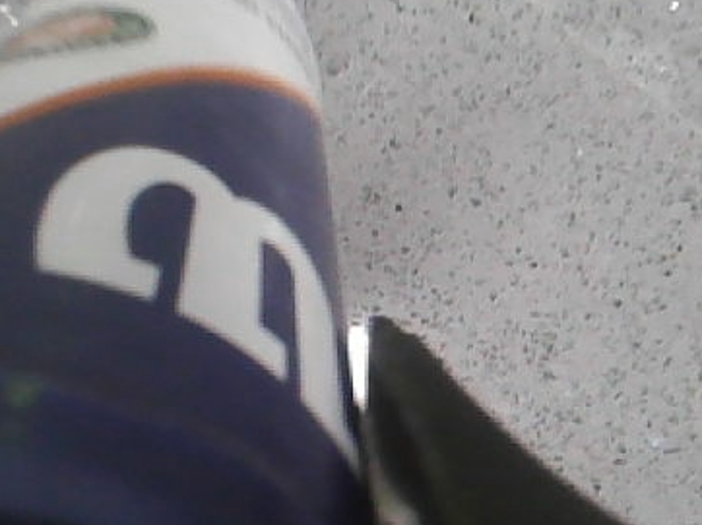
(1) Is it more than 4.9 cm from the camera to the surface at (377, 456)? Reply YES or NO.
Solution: YES
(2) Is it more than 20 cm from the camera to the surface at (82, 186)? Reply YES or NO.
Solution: NO
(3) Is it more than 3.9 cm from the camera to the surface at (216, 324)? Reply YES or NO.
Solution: YES
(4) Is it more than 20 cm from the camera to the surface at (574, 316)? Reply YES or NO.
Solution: YES
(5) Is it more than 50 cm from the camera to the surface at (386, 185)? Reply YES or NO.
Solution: NO
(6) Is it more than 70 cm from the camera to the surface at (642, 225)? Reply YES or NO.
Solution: NO
